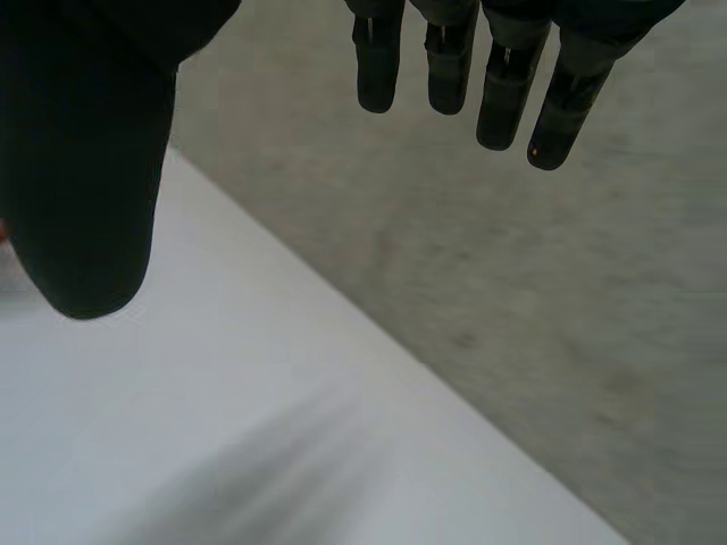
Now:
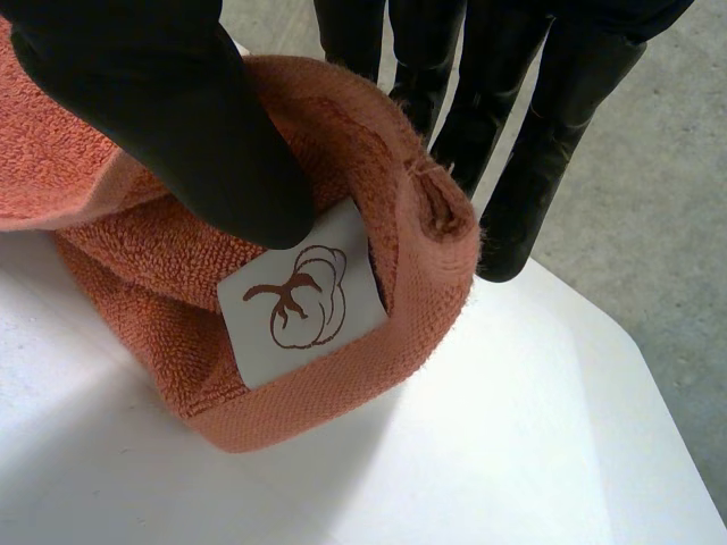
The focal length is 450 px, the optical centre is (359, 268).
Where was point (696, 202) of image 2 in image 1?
out of view
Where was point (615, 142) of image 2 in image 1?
[679, 406]
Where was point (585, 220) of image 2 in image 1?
[653, 481]
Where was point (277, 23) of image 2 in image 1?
[346, 254]
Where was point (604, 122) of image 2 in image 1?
[666, 385]
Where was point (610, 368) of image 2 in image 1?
out of view
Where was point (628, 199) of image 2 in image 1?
[701, 467]
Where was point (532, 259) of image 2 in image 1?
[595, 515]
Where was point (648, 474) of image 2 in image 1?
out of view
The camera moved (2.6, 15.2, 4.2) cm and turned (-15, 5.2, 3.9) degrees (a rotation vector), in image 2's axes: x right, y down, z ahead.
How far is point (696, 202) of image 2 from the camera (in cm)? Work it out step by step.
In image 1: out of view, so can't triangulate
Estimated depth: about 54.9 cm
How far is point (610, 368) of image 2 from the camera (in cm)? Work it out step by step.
In image 1: out of view, so can't triangulate
Estimated depth: about 45.0 cm
